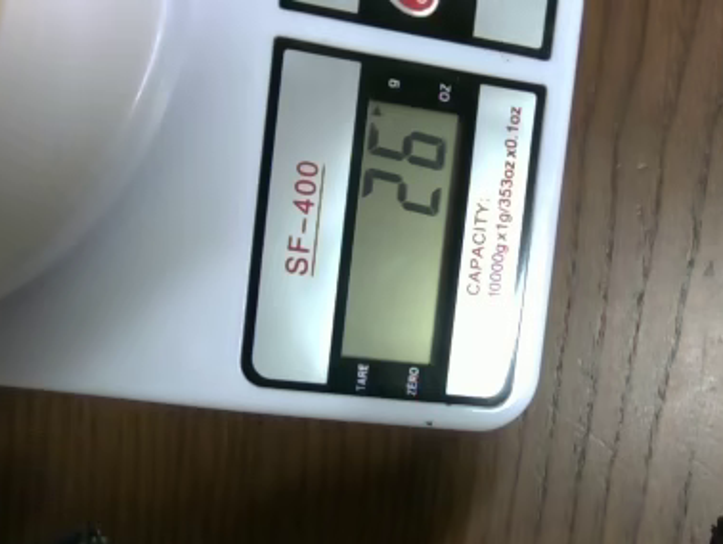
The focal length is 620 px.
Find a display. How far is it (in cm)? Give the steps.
Position in the image: (408, 156)
Opposite edges: (386, 359), (413, 108)
Size in the image = √((413 − 386)² + (359 − 108)²) = 252 px
Real size ≈ 5.2 cm
Distance from the camera = focal length × real size ÷ size in the image = 620 × 5.2 ÷ 252 = 12.8 cm
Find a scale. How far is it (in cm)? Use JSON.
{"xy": [303, 276], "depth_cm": 12.5}
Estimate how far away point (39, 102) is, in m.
0.104
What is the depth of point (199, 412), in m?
0.146
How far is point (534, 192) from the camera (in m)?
0.132
